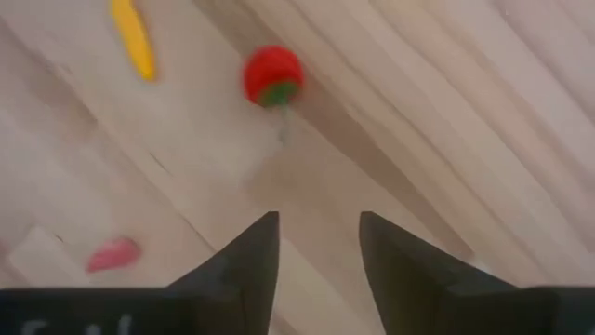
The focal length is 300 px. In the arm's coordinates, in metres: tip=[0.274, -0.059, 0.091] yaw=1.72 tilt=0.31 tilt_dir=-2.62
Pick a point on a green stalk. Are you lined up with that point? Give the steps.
Green stalk: pixel (279, 94)
Going straight down, the gripper lands at: (326, 185)
Offset right in the picture ≈ -0.030 m
Offset up in the picture ≈ 0.059 m
Picture right, in the arm's axes = (cos(yaw), sin(yaw)) = (cos(1.72), sin(1.72)) = (-0.149, 0.989)
Picture up, in the arm's axes = (-sin(yaw), cos(yaw)) = (-0.989, -0.149)
Move = offset right × picture right + offset up × picture up = -0.030 × (-0.149, 0.989) + 0.059 × (-0.989, -0.149) = (-0.054, -0.038) m
Goal = tip + move = (0.274, -0.059) + (-0.054, -0.038) = (0.220, -0.097) m
Distance to move = √((-0.054)² + (-0.038)²) = 0.066 m
Lined up (within 0.02 m)? 0.066 ≥ 0.02, so no
